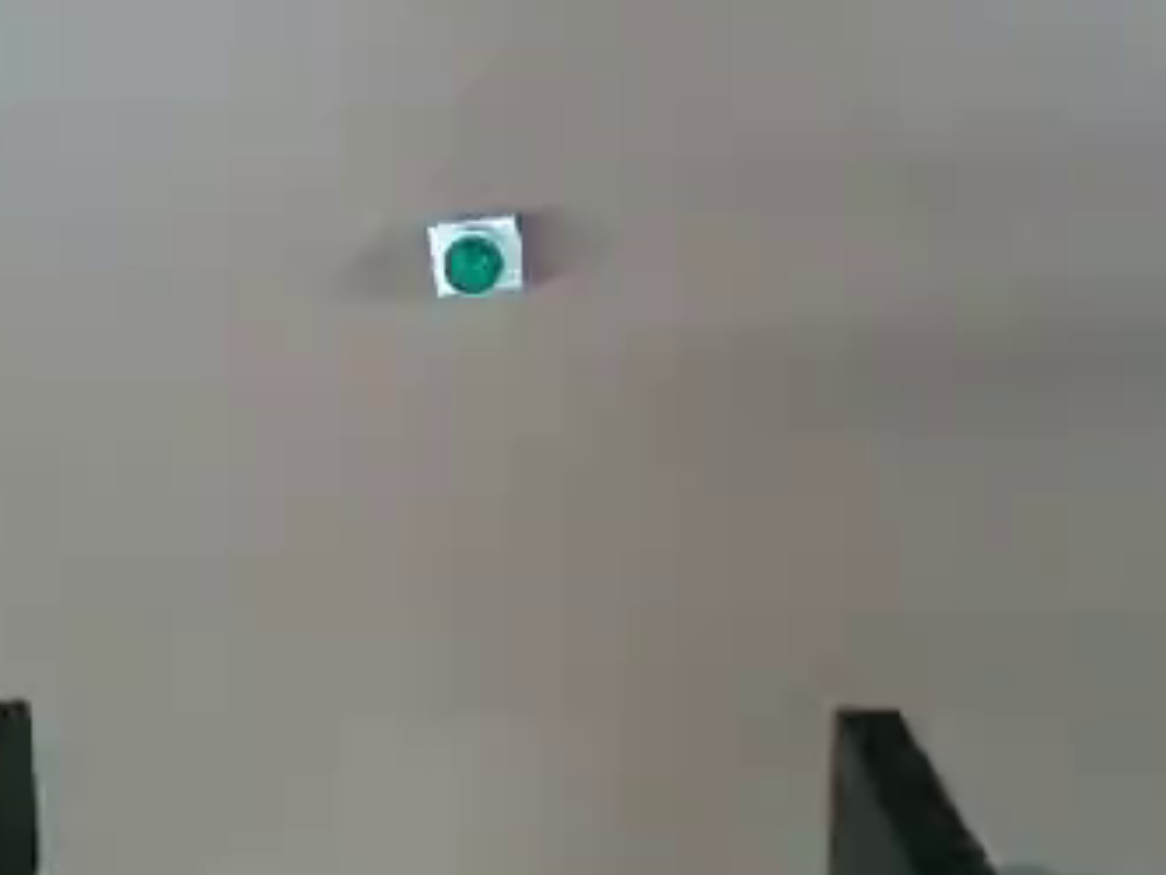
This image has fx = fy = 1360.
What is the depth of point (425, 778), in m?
0.654
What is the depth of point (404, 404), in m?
0.628
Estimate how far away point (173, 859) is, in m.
0.662
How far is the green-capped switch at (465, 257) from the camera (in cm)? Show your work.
Real span ≈ 3.7 cm
Endpoints: (431, 262), (518, 252)
Span in pixels = √((518 − 431)² + (262 − 252)²) = 88 px
Depth = focal length × real span ÷ span in pixels = 1360 × 3.7 ÷ 88 = 57.2 cm
